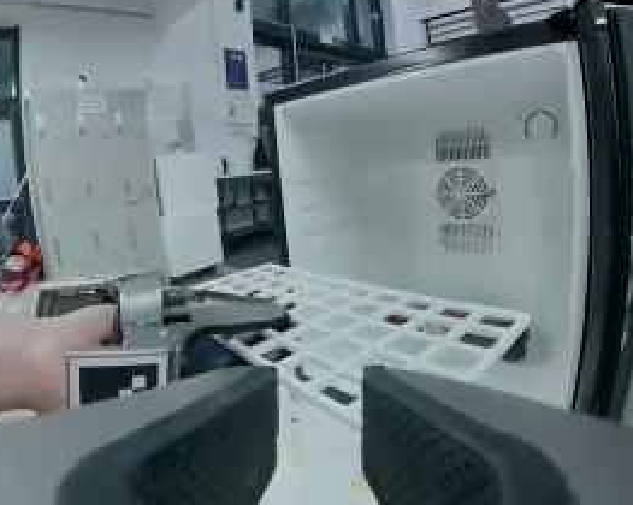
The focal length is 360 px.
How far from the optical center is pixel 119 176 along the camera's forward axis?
2403 mm

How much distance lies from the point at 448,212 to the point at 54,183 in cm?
250.9

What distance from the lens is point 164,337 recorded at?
20.7cm

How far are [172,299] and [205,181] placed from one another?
2.856 metres

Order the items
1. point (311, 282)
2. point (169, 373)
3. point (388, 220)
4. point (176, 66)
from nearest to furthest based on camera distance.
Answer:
point (169, 373) → point (311, 282) → point (388, 220) → point (176, 66)

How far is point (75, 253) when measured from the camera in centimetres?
227.7

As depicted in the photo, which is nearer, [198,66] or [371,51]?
[198,66]

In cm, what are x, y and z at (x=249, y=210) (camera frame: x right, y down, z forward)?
(-67.2, -41.1, 359.0)

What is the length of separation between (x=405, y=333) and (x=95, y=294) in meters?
0.221

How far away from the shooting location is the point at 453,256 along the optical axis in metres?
0.569

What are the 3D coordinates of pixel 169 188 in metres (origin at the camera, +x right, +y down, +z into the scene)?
(-1.151, -0.478, 2.716)

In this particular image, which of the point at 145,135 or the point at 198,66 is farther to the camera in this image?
the point at 198,66

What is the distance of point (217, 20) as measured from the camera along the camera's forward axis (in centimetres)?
312.9

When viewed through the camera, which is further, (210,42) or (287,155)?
(210,42)

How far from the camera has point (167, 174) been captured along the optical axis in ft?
8.802

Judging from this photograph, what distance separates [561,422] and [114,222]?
2811mm

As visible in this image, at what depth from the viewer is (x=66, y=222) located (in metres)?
2.196

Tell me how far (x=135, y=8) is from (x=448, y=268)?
333.9 cm

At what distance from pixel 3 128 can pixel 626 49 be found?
3449mm

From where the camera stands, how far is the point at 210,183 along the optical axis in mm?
2961

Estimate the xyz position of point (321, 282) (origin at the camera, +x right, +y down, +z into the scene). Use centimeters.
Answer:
(0.5, 3.2, 38.7)

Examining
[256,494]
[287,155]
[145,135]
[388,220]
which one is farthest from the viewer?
[145,135]

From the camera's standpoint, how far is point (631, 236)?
0.691 feet
